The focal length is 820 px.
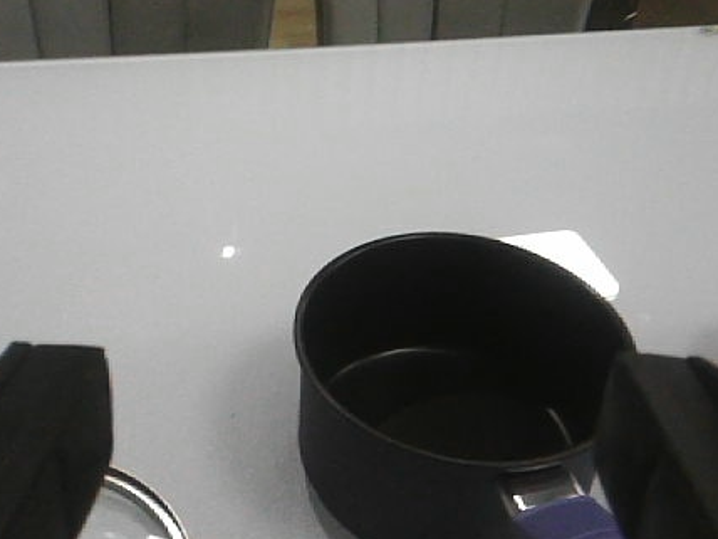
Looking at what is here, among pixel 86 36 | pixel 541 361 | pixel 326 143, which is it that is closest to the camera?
pixel 541 361

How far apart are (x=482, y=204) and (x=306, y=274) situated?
0.184 m

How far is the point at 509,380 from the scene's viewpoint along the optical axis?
0.522m

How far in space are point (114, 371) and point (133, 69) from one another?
0.439m

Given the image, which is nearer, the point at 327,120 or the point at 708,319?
the point at 708,319

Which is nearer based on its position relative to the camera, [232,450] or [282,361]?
[232,450]

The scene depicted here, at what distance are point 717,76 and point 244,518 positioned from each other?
79.5 cm

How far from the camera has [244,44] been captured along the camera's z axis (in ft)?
4.062

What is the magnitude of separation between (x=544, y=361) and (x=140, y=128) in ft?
1.427

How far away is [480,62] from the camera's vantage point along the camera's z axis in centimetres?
93.8

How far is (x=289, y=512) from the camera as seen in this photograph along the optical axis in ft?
1.426

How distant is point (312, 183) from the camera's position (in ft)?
2.275

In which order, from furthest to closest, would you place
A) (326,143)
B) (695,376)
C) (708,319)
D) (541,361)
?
(326,143) → (708,319) → (541,361) → (695,376)

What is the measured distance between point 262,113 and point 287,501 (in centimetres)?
44.4

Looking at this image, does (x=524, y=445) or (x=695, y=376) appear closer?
(x=695, y=376)

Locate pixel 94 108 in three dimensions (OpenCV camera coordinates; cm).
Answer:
(-24.8, -15.1, 76.7)

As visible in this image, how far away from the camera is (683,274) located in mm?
635

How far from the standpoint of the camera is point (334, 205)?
2.200 feet

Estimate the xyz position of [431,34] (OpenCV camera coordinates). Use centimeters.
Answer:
(12.5, -40.2, 139.7)

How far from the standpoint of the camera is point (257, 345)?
20.81 inches

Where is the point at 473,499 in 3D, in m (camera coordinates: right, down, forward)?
(0.050, 0.099, 0.368)

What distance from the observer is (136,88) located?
0.806 meters

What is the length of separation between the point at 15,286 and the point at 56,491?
507mm
